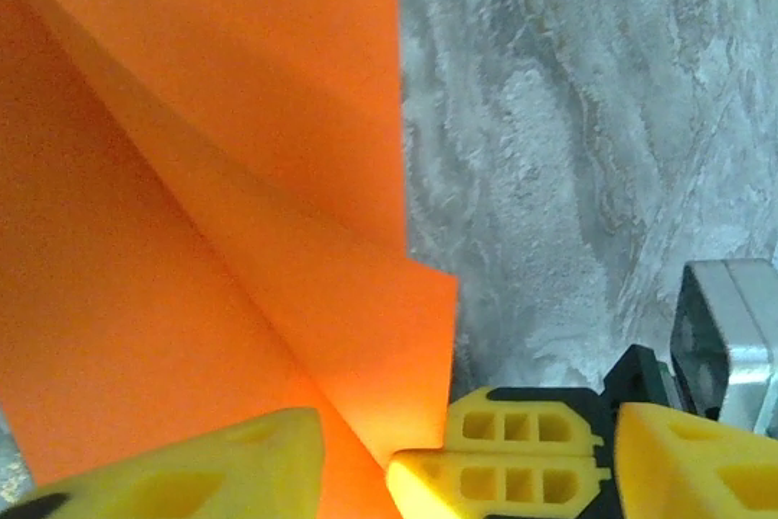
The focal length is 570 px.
gap between jaw tips and the creased orange sheet at (x=200, y=270)?
A: 11.8 centimeters
B: 6.6 centimeters
Answer:
B: 6.6 centimeters
